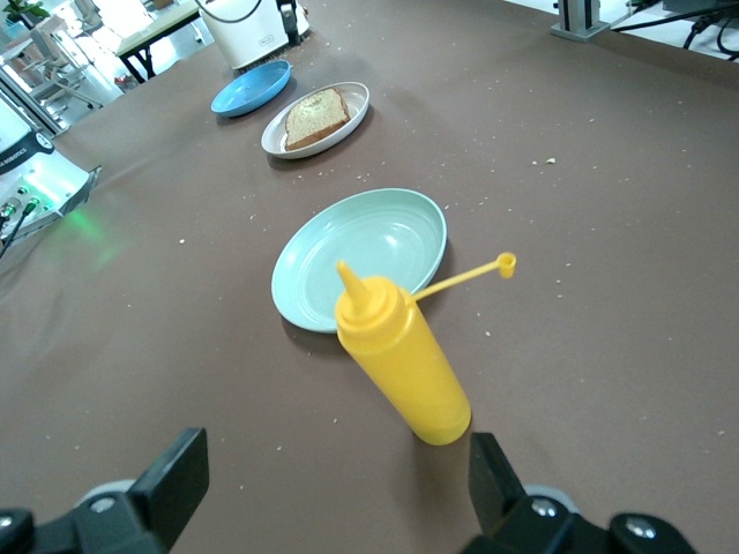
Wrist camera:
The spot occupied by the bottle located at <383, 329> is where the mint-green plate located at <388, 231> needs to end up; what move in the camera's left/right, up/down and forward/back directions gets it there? left by 0.012 m; down by 0.079 m; back by 0.270 m
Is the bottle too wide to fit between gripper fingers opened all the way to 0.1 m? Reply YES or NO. NO
